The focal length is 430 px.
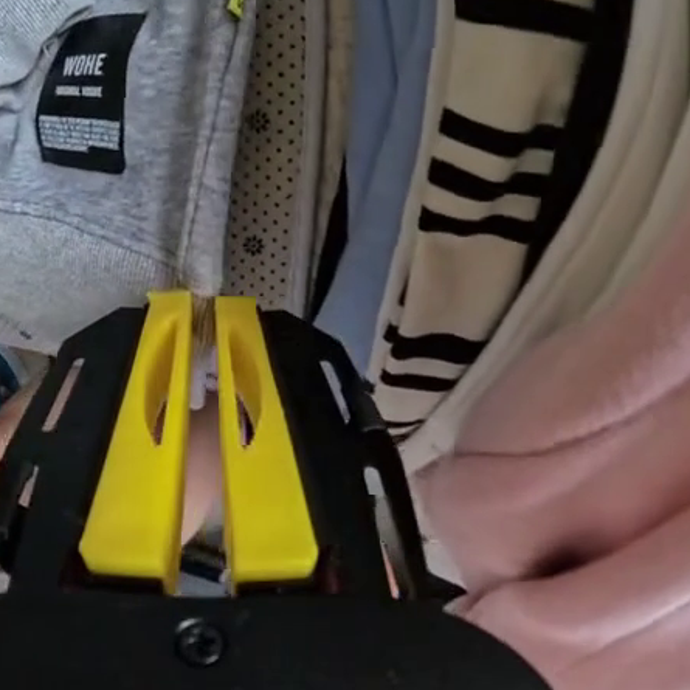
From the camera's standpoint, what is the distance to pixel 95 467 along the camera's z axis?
6.5 centimetres

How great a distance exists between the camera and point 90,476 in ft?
0.209

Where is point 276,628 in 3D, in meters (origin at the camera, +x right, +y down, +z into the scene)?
(-0.006, 0.036, 0.049)

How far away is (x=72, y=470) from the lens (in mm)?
63

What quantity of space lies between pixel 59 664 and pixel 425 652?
46 mm

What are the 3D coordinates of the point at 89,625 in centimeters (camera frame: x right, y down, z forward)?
(-2.9, 3.6, 4.2)

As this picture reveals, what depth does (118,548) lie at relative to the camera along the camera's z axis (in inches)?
2.22

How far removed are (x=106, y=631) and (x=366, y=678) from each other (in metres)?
0.033

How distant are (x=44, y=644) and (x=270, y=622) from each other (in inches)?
1.13

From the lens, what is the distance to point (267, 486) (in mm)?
72

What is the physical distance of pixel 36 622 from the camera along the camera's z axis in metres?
0.039

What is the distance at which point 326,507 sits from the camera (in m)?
0.072

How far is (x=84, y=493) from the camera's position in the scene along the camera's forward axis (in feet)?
0.200

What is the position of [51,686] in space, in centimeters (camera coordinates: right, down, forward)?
(-3.0, 4.2, 3.4)

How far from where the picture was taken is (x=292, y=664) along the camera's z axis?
0.046m
